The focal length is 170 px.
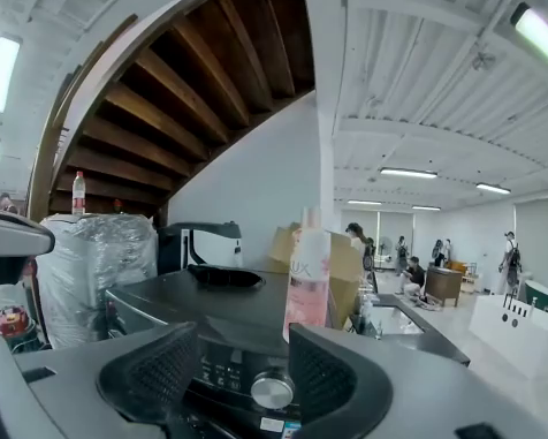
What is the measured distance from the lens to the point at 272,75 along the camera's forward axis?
131.9 centimetres

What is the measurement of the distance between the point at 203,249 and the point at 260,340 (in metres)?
1.106

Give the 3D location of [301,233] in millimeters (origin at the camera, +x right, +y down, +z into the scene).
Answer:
(40, 20, 256)

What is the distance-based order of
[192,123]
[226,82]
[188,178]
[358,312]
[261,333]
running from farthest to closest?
[188,178] → [192,123] → [226,82] → [358,312] → [261,333]

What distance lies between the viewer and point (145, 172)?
1.388m

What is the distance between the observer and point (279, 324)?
309mm

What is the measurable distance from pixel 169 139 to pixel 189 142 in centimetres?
19.4

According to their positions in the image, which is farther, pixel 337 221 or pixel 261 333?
pixel 337 221

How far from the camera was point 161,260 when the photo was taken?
1.220 metres

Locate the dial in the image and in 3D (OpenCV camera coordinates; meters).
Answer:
(272, 392), at (0.007, 0.250, 0.186)

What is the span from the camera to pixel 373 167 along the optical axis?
11.786 feet

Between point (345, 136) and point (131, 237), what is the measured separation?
2.964 metres

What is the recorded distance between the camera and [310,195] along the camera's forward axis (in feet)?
5.531

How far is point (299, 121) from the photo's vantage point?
5.562 feet

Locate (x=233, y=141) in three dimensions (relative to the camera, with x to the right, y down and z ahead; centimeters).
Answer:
(-40.1, -81.5, 169.9)

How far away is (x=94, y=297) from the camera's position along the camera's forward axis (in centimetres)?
45.5

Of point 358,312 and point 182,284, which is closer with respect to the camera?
point 182,284

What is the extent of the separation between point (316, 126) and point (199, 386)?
6.616ft
